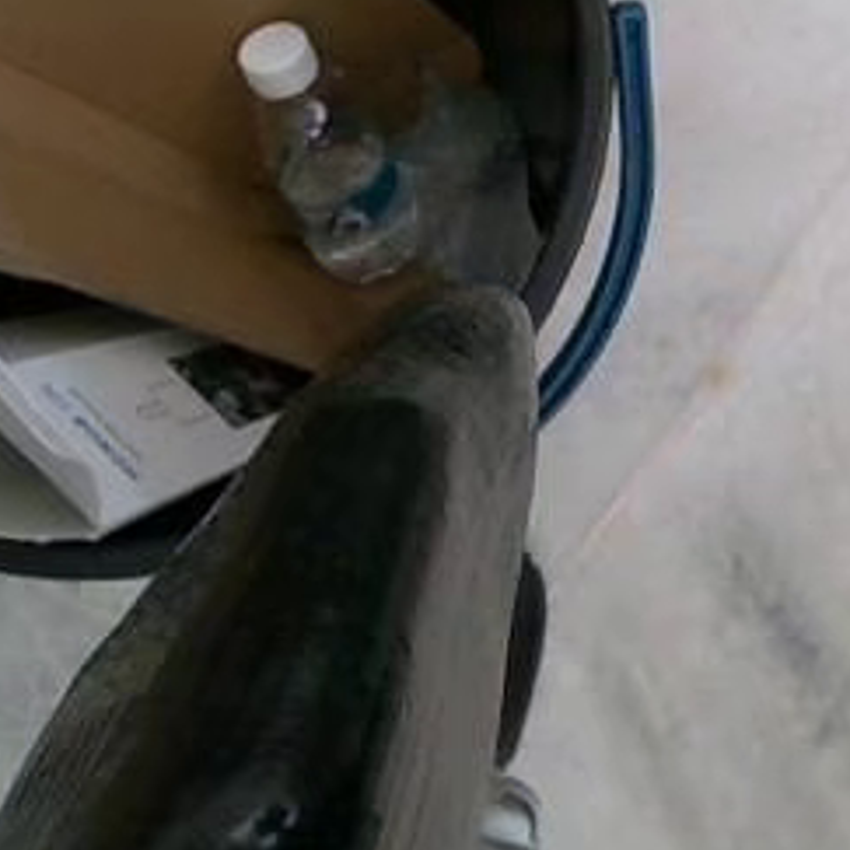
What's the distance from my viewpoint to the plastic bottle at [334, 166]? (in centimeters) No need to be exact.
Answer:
approx. 59 centimeters
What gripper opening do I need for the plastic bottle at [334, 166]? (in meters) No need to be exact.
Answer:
approx. 0.04 meters
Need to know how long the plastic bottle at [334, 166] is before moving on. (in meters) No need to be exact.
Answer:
approx. 0.11 meters
